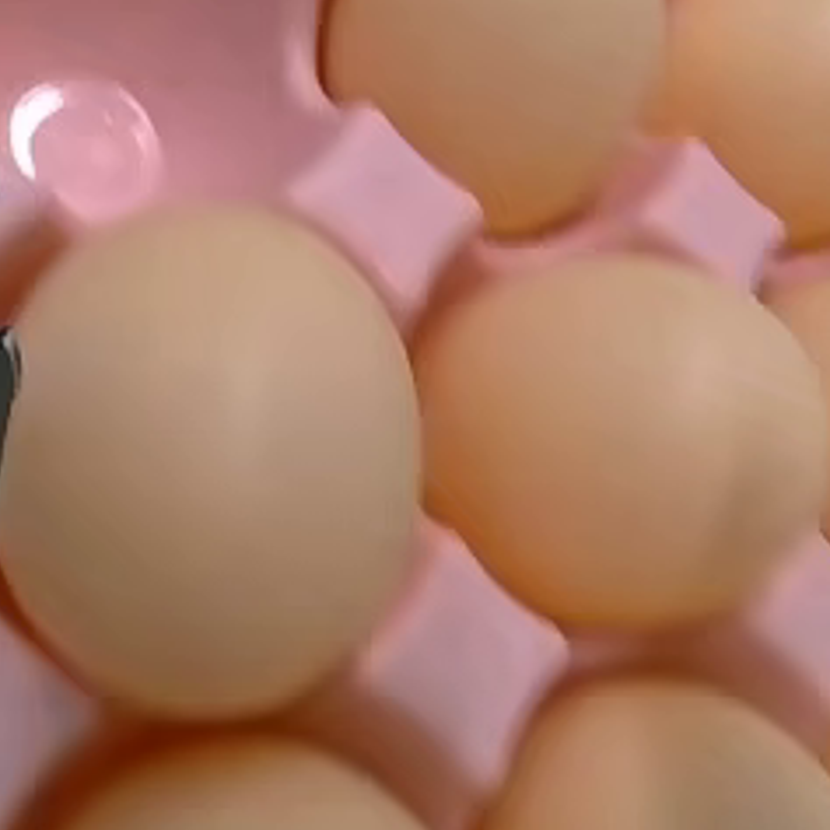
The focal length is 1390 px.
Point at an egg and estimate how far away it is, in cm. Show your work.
Position in the image: (204, 453)
Opposite edges: (185, 718), (243, 206)
Size in pixels = √((243 - 185)² + (718 - 206)²) = 515 px
Real size ≈ 4.5 cm
Depth = focal length · real size / size in pixels = 1390 · 4.5 / 515 = 12.1 cm
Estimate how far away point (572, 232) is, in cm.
15.8
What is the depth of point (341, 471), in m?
0.11
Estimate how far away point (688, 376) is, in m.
0.14
